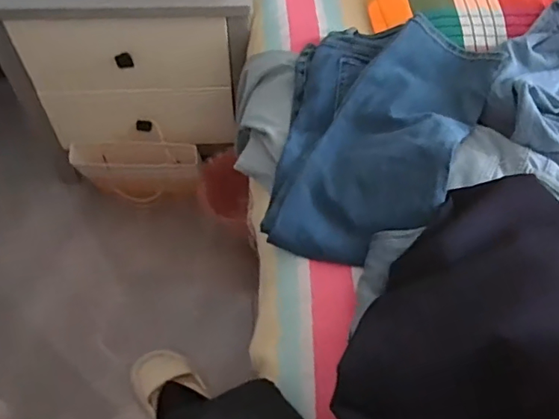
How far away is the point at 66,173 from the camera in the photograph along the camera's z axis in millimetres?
1182

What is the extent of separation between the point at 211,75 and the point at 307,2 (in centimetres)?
23.7

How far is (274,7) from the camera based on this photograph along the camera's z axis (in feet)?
3.03

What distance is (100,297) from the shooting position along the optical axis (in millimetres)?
1267

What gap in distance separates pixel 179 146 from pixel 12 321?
0.60 metres

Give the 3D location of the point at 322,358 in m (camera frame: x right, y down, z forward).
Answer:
(0.049, 0.162, 0.580)

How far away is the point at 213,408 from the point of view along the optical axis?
0.47 meters

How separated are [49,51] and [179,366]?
60.7 centimetres

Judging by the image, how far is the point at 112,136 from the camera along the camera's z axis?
1.04 metres

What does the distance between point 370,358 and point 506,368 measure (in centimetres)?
13.6

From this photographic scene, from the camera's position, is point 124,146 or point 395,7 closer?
point 395,7

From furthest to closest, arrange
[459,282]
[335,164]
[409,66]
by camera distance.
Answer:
1. [409,66]
2. [335,164]
3. [459,282]

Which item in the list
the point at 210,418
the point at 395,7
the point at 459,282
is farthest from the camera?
the point at 395,7

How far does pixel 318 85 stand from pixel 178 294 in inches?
21.44

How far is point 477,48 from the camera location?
0.83 meters

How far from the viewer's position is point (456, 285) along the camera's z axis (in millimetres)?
536

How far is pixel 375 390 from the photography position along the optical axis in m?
0.48

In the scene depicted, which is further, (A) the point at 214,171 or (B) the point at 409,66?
(A) the point at 214,171

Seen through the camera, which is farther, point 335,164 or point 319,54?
point 319,54

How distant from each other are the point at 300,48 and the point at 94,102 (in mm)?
424

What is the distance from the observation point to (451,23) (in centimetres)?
84.0

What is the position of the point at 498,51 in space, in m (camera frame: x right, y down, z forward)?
(0.347, -0.249, 0.781)

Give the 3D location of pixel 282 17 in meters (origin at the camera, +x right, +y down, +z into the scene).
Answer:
(0.006, -0.343, 0.905)
